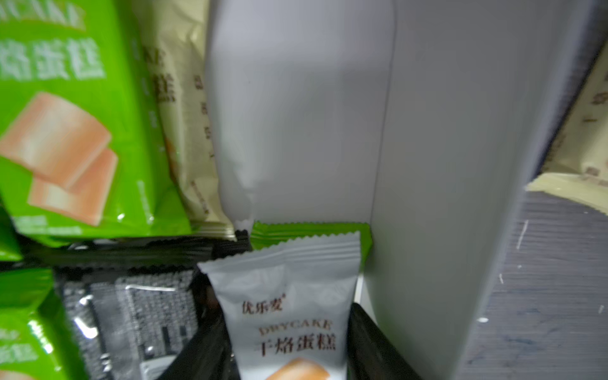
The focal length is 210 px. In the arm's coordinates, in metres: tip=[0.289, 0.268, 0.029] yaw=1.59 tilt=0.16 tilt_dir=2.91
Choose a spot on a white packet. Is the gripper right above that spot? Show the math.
White packet: pixel (283, 288)
Going straight down, the gripper lands at: (297, 312)
Error right in the image ≈ -0.005 m
Error up in the image ≈ 0.029 m
Image right, in the arm's axes = (cos(yaw), sin(yaw)) = (cos(1.59), sin(1.59)) = (-0.019, 1.000)
Image up, in the arm's axes = (-sin(yaw), cos(yaw)) = (-1.000, -0.019)
Move = error right * image right + error up * image up = -0.005 * (-0.019, 1.000) + 0.029 * (-1.000, -0.019) = (-0.029, -0.006) m
Target = tip + move = (0.289, 0.268) + (-0.029, -0.006) = (0.260, 0.262) m
Distance to move = sqrt((-0.029)^2 + (-0.006)^2) = 0.030 m
Lined up (within 0.02 m)? 0.030 >= 0.02, so no
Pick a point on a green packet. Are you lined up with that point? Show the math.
Green packet: pixel (87, 184)
Going straight down, the gripper lands at: (297, 312)
Error right in the image ≈ -0.063 m
Error up in the image ≈ 0.060 m
Image right, in the arm's axes = (cos(yaw), sin(yaw)) = (cos(1.59), sin(1.59)) = (-0.019, 1.000)
Image up, in the arm's axes = (-sin(yaw), cos(yaw)) = (-1.000, -0.019)
Move = error right * image right + error up * image up = -0.063 * (-0.019, 1.000) + 0.060 * (-1.000, -0.019) = (-0.059, -0.064) m
Target = tip + move = (0.289, 0.268) + (-0.059, -0.064) = (0.230, 0.204) m
Distance to move = sqrt((-0.059)^2 + (-0.064)^2) = 0.087 m
Lined up (within 0.02 m)? 0.087 >= 0.02, so no
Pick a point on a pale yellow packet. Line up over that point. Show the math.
Pale yellow packet: pixel (174, 21)
Going straight down, the gripper lands at: (297, 312)
Error right in the image ≈ -0.039 m
Error up in the image ≈ 0.105 m
Image right, in the arm's axes = (cos(yaw), sin(yaw)) = (cos(1.59), sin(1.59)) = (-0.019, 1.000)
Image up, in the arm's axes = (-sin(yaw), cos(yaw)) = (-1.000, -0.019)
Move = error right * image right + error up * image up = -0.039 * (-0.019, 1.000) + 0.105 * (-1.000, -0.019) = (-0.104, -0.041) m
Target = tip + move = (0.289, 0.268) + (-0.104, -0.041) = (0.185, 0.227) m
Distance to move = sqrt((-0.104)^2 + (-0.041)^2) = 0.112 m
Lined up to begin with (within 0.02 m)? 0.112 >= 0.02, so no
